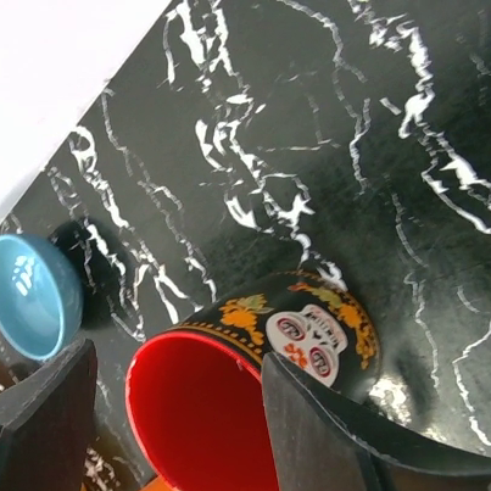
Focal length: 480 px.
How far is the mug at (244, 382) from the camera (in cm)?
27.5
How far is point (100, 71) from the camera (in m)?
0.331
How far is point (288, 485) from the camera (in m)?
0.114
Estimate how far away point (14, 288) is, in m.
0.459
